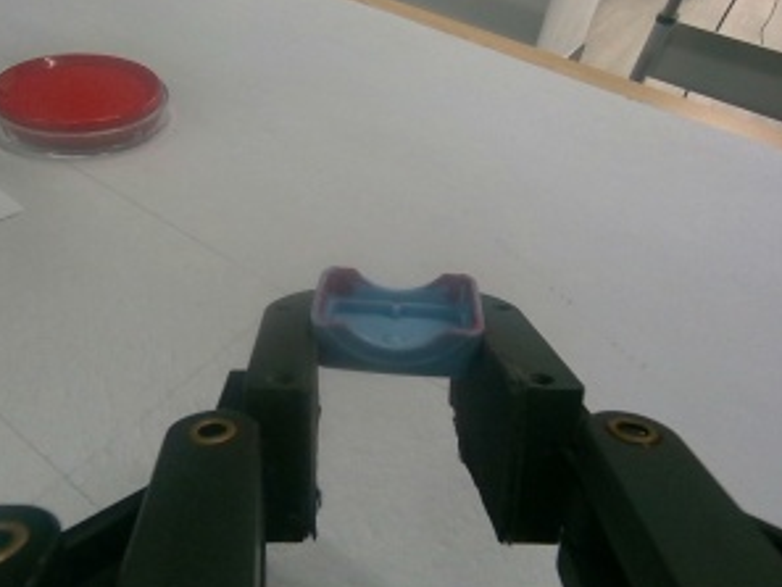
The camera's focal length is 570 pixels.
The blue cap @ column 398, row 325 lies at a distance from the red dish @ column 77, row 101 of about 9 inches.
Between the red dish @ column 77, row 101 and the blue cap @ column 398, row 325, the greater distance from the camera belongs to the red dish.
At its longest, the blue cap @ column 398, row 325 measures roughly 1 inch.
